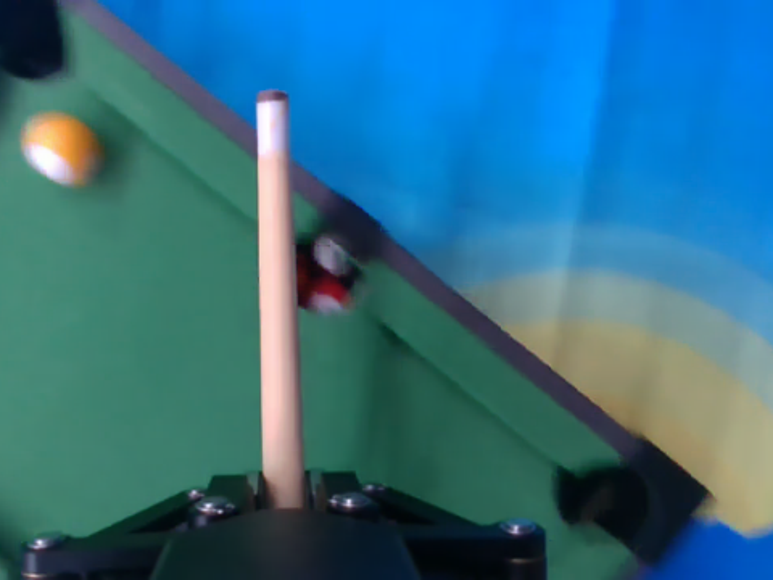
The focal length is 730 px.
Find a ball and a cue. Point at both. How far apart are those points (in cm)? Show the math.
Ball: at (62, 145), depth ≈ 27.7 cm
Cue: at (277, 290), depth ≈ 17.7 cm
Difference in the image plane ≈ 10.0 cm
Depth difference = 27.7 − 17.7 = 10.0 cm
Distance = √(difference in the image plane² + depth difference²) = √(10.0² + 10.0²) = 14.1 cm
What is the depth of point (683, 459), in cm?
36.6
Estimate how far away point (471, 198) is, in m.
0.356
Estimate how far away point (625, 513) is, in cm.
30.4
